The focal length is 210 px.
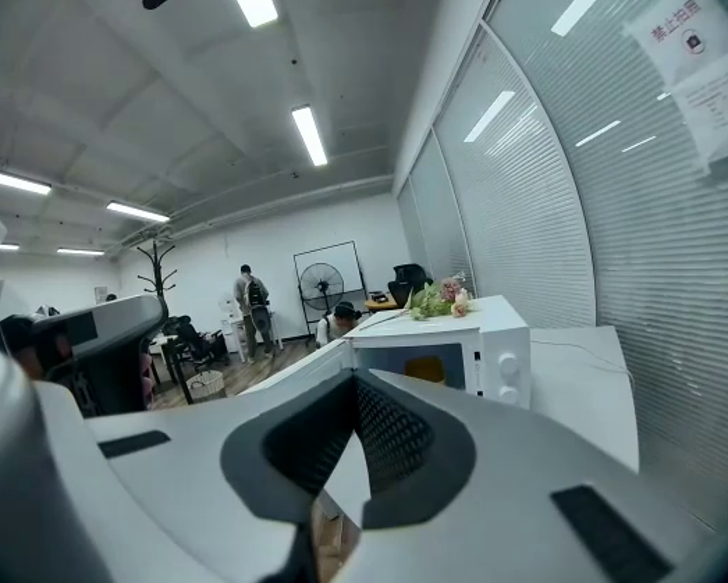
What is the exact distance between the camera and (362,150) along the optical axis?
338.6 cm

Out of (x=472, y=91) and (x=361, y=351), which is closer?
(x=361, y=351)

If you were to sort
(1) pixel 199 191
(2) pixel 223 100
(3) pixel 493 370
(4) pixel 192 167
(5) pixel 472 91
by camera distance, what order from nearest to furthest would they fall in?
(3) pixel 493 370 < (5) pixel 472 91 < (2) pixel 223 100 < (4) pixel 192 167 < (1) pixel 199 191

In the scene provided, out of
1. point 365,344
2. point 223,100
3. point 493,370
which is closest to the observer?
point 493,370

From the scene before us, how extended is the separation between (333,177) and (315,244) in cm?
154.4

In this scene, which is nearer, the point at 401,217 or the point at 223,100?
the point at 223,100

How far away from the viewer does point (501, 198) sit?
124.7 centimetres

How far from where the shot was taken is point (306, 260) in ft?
14.753

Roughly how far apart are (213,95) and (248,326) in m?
4.125

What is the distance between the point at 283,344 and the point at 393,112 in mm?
5130

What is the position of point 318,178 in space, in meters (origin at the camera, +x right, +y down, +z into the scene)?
(-0.998, -2.469, 4.153)

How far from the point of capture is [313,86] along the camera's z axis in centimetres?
218.6

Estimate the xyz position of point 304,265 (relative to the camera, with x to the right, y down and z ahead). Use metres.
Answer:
(-1.324, -0.578, 4.504)

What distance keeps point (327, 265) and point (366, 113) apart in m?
3.065

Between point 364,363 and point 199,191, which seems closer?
point 364,363

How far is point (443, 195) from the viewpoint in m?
2.138

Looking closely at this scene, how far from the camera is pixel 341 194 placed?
444.1cm

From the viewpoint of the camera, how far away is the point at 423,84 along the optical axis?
150.5cm

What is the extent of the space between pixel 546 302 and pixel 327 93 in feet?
12.277

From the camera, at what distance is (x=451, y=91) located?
4.013 feet

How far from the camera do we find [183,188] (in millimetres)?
3720

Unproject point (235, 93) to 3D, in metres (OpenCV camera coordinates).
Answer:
(-1.814, -2.792, 1.936)

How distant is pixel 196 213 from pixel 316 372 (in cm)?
587.3
